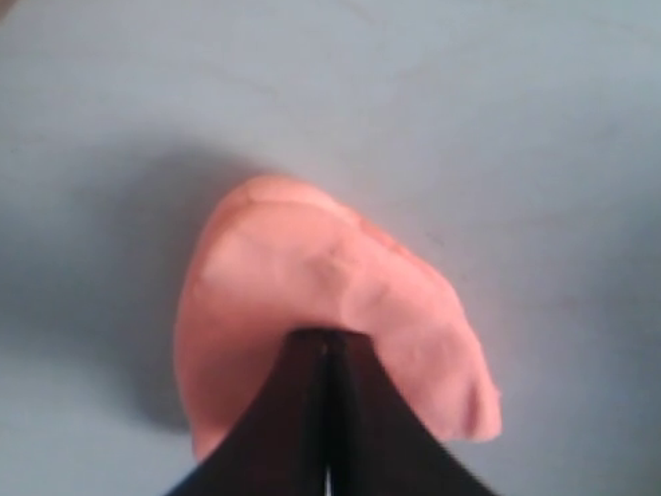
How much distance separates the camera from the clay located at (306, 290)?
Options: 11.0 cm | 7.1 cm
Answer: 11.0 cm
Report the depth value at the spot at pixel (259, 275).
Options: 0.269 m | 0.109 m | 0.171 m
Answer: 0.109 m
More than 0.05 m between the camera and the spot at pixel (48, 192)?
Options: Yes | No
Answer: Yes
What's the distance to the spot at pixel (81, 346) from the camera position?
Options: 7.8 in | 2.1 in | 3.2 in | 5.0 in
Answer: 5.0 in
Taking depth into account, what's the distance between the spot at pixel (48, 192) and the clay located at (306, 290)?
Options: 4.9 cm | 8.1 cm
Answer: 4.9 cm
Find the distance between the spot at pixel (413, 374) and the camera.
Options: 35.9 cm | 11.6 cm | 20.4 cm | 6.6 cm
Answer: 11.6 cm
